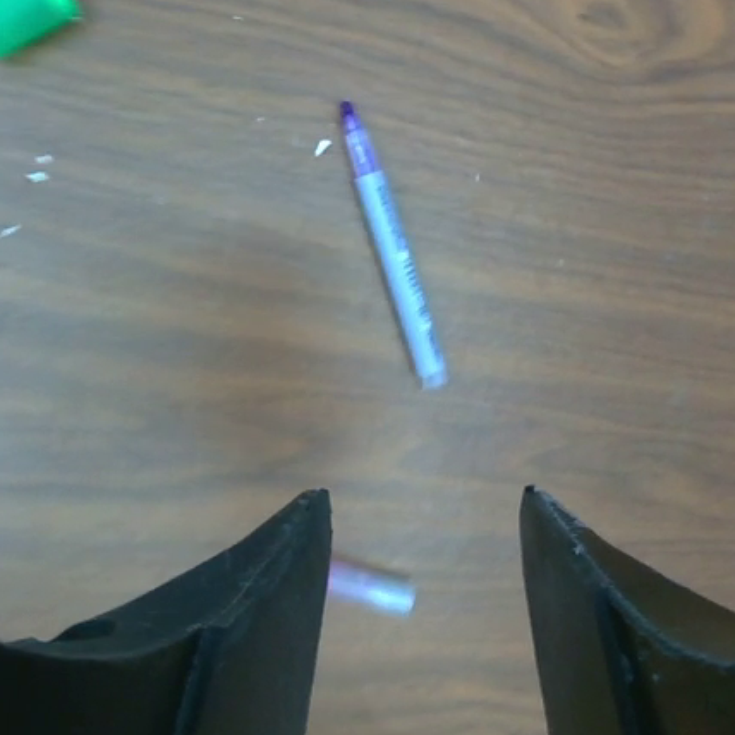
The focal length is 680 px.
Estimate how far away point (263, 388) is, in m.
0.25
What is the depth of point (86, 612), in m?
0.25
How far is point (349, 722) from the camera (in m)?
0.29
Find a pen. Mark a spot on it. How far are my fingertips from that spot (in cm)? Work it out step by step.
Where the fingertips would meet: at (422, 502), depth ≈ 14.9 cm
Pen: at (402, 277), depth ≈ 24.5 cm
Forward = object depth - fingertip depth = 24.5 - 14.9 = 9.6 cm
Right of the fingertips ≈ -0.8 cm
Down from the fingertips ≈ -7.0 cm
Straight-line distance = √(forward² + right² + down²) = √(9.6² + (-0.8)² + (-7.0)²) = 11.9 cm
